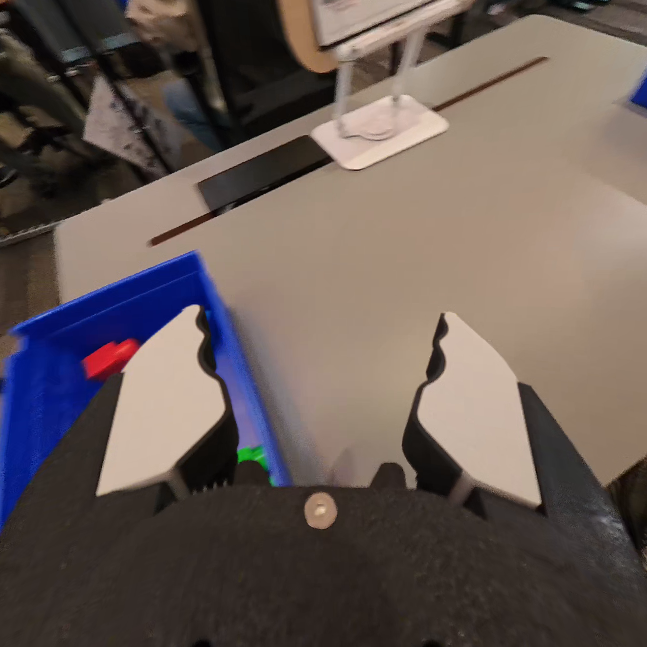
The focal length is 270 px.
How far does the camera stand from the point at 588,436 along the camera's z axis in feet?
0.904

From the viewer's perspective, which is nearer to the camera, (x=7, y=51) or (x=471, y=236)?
(x=471, y=236)

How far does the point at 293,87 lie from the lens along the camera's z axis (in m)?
1.007

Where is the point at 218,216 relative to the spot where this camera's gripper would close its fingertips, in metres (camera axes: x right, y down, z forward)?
(-0.186, -0.182, 0.340)

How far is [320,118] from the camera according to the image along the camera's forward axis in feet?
1.915

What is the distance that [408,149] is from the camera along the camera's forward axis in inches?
19.89

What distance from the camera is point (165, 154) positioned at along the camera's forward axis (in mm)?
1476

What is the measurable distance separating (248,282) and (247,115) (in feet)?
3.065

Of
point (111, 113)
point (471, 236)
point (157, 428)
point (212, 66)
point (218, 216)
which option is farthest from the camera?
point (111, 113)

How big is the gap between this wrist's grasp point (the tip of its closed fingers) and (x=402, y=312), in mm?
241

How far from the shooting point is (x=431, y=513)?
0.162ft

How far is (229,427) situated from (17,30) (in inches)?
105.22

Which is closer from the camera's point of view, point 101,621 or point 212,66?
point 101,621

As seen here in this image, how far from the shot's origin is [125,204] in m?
0.529

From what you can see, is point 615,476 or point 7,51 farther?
point 7,51

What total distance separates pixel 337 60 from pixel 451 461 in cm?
50.6

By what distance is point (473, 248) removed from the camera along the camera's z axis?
39.3 centimetres

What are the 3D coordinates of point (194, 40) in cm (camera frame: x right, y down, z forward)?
(-40.5, -88.9, 85.3)

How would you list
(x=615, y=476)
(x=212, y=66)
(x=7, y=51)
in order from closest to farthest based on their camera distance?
(x=615, y=476) → (x=212, y=66) → (x=7, y=51)

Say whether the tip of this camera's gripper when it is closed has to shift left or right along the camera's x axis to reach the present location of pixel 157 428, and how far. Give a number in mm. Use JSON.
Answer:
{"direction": "left", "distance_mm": 40}

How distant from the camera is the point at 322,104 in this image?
1092 millimetres

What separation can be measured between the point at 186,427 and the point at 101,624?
0.112ft

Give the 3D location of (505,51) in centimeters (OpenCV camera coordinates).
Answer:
(41.3, -61.8, 61.7)

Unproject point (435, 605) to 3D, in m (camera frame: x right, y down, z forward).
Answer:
(0.016, 0.041, 0.040)

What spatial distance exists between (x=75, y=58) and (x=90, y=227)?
28.40 inches

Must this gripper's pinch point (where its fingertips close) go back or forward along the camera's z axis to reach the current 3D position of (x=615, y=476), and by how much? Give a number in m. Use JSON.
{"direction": "forward", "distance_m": 0.115}

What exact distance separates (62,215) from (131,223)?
1.907 m
